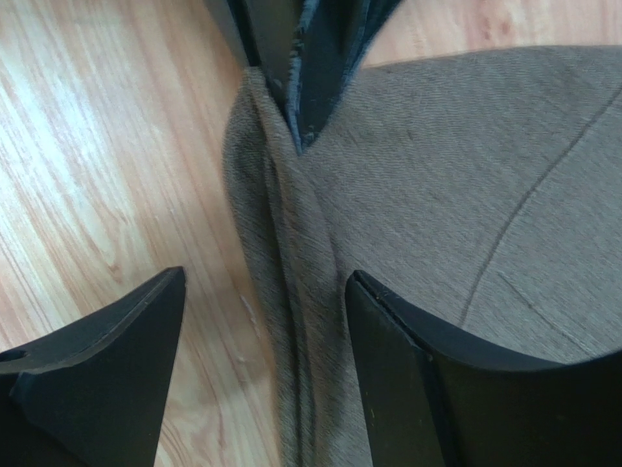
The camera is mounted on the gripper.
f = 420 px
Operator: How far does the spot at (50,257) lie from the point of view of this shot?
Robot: Around 132 mm.
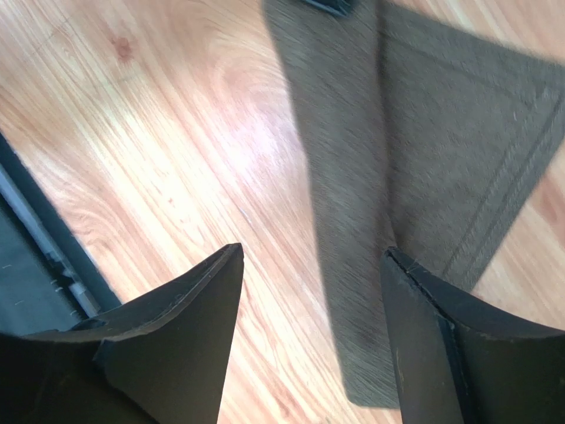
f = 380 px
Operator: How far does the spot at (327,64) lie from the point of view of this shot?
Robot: Around 202 mm.
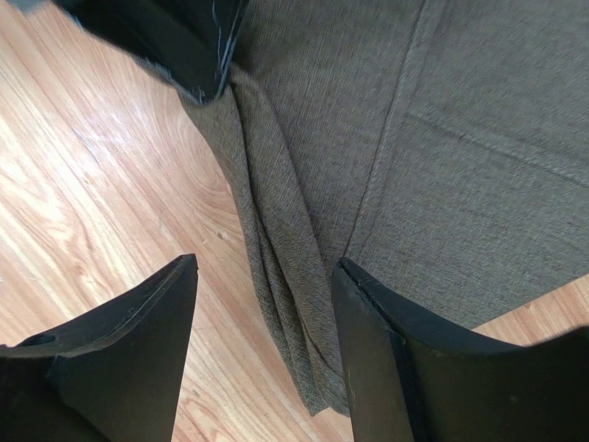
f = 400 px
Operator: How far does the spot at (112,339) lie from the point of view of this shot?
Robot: Around 73 mm.
